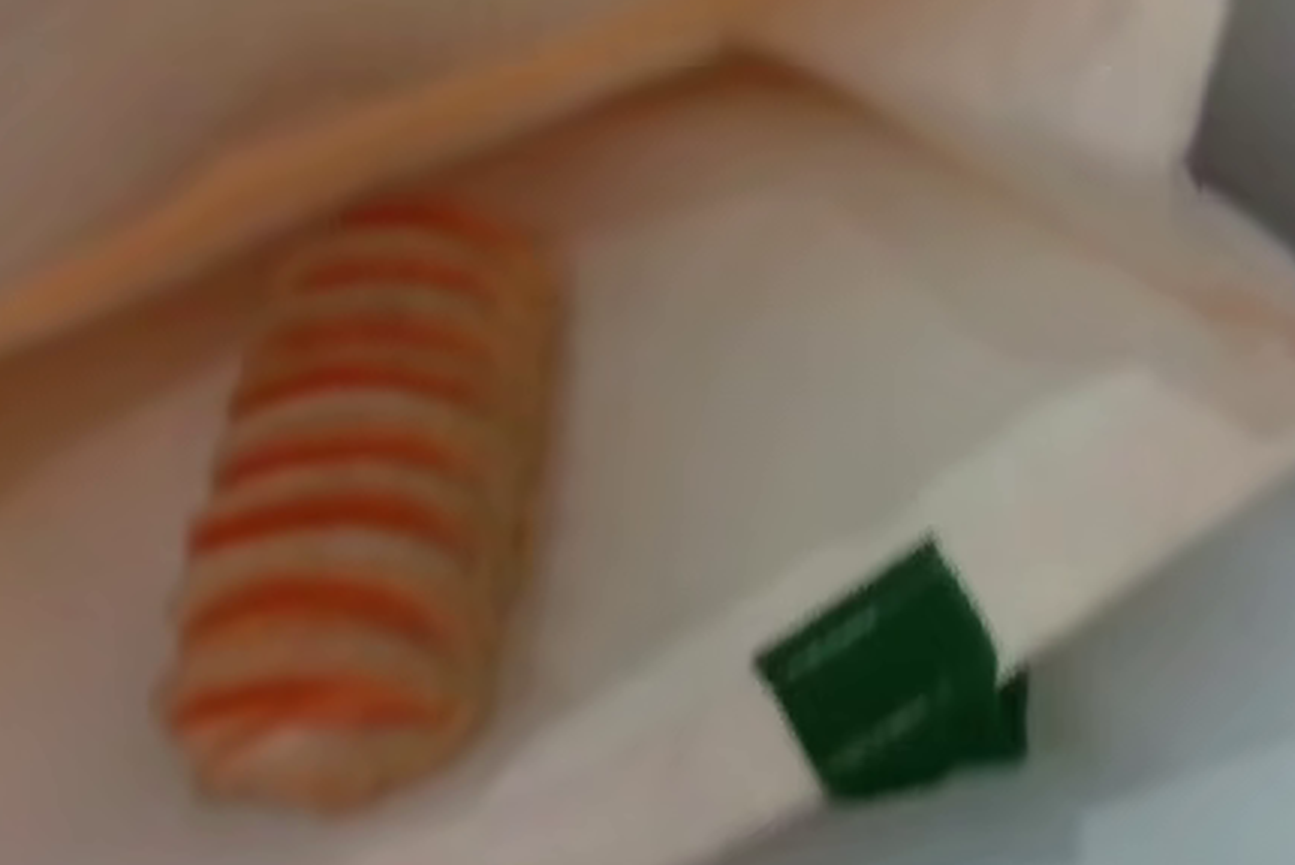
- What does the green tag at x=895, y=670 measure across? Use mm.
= 37
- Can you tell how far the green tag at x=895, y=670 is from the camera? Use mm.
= 310
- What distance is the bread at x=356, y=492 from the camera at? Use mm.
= 342
